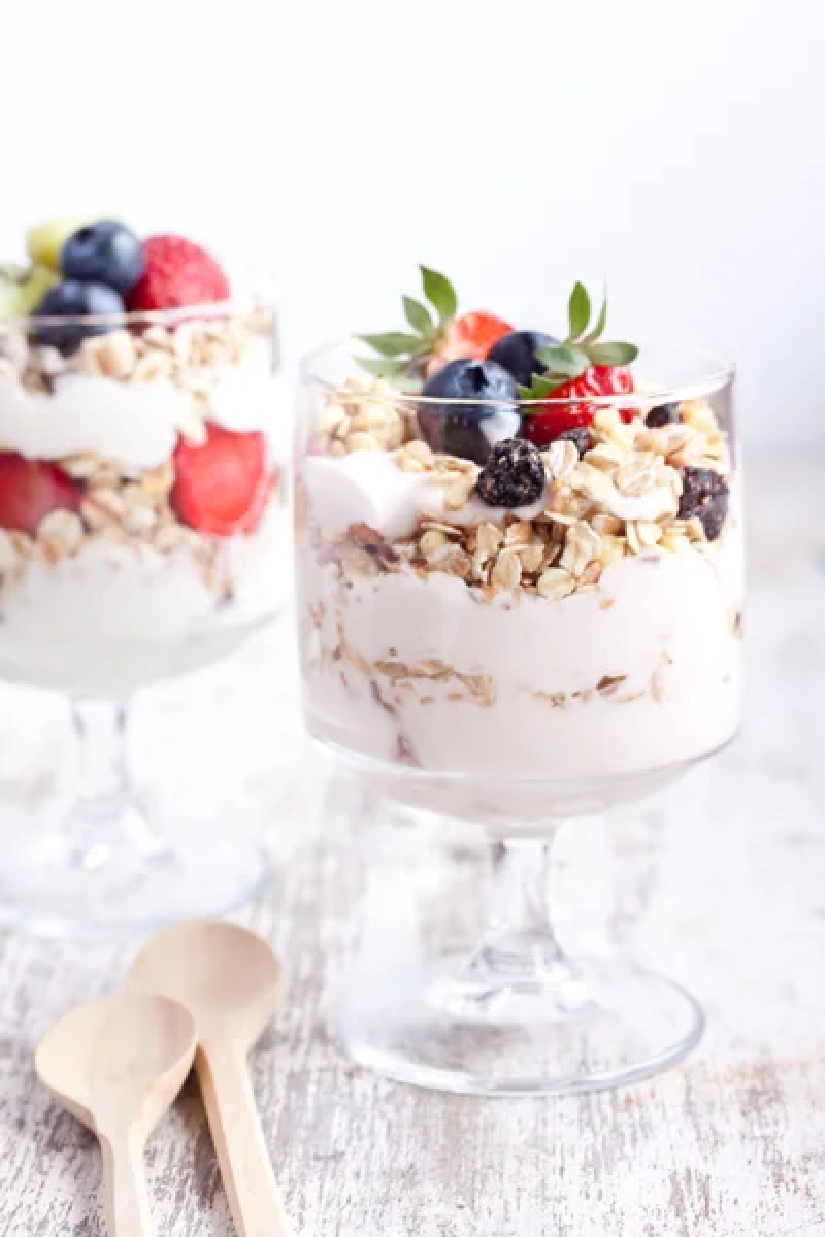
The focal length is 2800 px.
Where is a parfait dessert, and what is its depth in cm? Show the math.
Location: (514, 646)
Edges: (508, 324), (520, 1091)
Span in the image = sqrt((520 - 508)**2 + (1091 - 324)**2) = 767 px
True span ~ 12.7 cm
Distance from the camera = focal length * true span / span in the image = 2800 * 12.7 / 767 = 46.4 cm
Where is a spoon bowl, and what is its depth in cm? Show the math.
Location: (118, 1056)
Edges: (40, 1077), (194, 1038)
Span in the image = sqrt((194 - 40)**2 + (1077 - 1038)**2) = 159 px
True span ~ 2.7 cm
Distance from the camera = focal length * true span / span in the image = 2800 * 2.7 / 159 = 47.5 cm
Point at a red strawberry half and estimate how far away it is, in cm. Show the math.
Location: (221, 481)
Edges: (203, 530), (242, 433)
Span in the image = sqrt((242 - 203)**2 + (530 - 433)**2) = 105 px
True span ~ 2.0 cm
Distance from the camera = focal length * true span / span in the image = 2800 * 2.0 / 105 = 53.3 cm
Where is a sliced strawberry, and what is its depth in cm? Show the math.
Location: (578, 413)
Edges: (524, 436), (630, 370)
Span in the image = sqrt((630 - 524)**2 + (436 - 370)**2) = 125 px
True span ~ 2.0 cm
Distance from the camera = focal length * true span / span in the image = 2800 * 2.0 / 125 = 44.8 cm
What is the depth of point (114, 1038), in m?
0.479
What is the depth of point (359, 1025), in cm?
49.9
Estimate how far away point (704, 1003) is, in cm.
50.6
